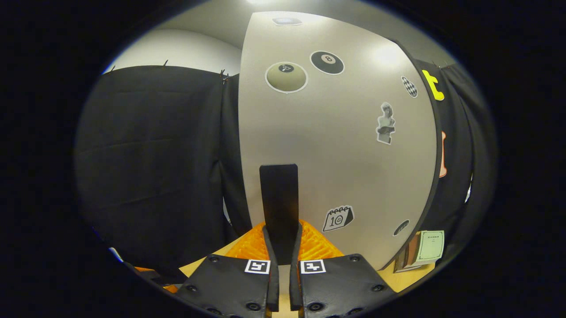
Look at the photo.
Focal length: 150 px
does the surface at (283, 144) sit closer to the lens than the surface at (380, 213) does
Answer:
yep
what depth is the surface at (351, 134) at
Answer:
Maybe 13.7cm.
Camera distance of the surface at (359, 80)?
Answer:
Roughly 13.1cm from the viewpoint.
